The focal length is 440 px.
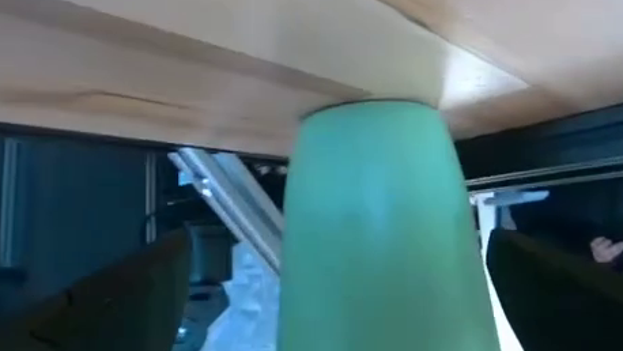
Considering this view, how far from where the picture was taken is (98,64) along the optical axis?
129 mm

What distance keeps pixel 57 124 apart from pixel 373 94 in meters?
0.137

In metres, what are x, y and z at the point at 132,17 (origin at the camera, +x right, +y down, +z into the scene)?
(-0.043, -0.038, 0.104)

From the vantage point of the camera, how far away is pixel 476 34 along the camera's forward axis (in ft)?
0.422

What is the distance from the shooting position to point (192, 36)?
11.5cm

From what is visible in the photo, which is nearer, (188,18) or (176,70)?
(188,18)

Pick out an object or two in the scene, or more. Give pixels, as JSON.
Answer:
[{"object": "green cup", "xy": [381, 259]}]

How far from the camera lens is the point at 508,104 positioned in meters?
0.200

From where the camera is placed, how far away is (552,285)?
84 millimetres

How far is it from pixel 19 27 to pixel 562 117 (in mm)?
235

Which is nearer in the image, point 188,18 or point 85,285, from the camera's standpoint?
point 85,285

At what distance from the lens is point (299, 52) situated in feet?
0.431

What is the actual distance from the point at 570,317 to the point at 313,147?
0.111 m

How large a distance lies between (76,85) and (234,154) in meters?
0.126

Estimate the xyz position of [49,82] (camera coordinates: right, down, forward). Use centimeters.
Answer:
(-8.5, -3.0, 14.0)

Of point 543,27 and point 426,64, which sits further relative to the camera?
point 426,64

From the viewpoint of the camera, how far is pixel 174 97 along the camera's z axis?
6.38 inches

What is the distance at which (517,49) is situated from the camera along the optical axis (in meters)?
0.141
